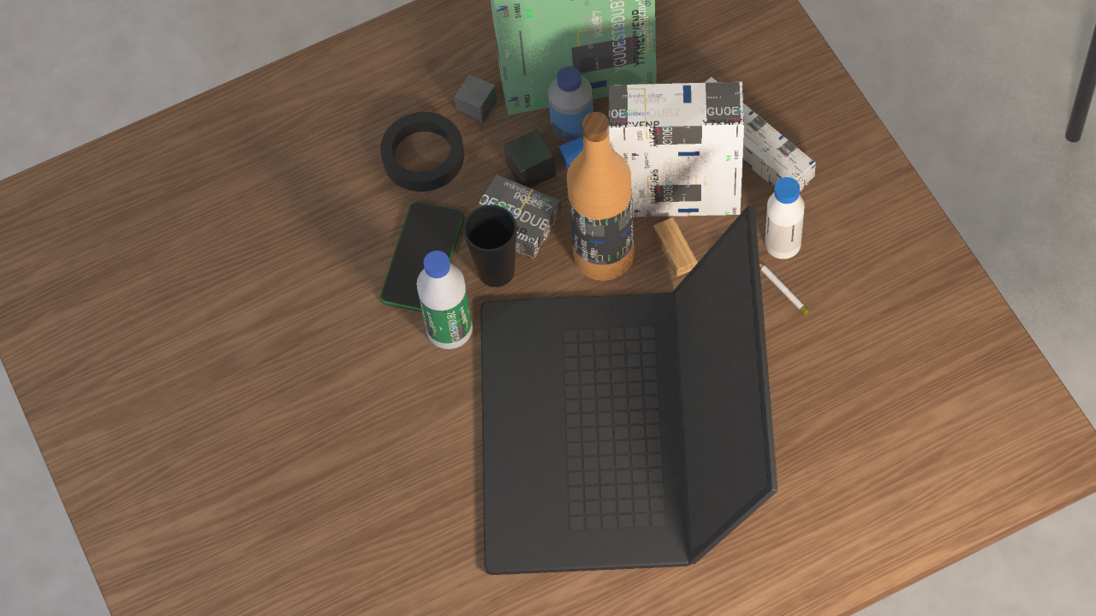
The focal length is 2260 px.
How far away from the viewer does the box at 526,212 sit in m?
2.82 meters
How far back from the lens is the cup at 491,243 in m?
2.80 meters
Out of the phone at 413,247 and the spot at pixel 19,474, which one is the farther away?
The spot at pixel 19,474
How far are the phone at 413,247 and the box at 526,212 from each other in m?
0.15 meters
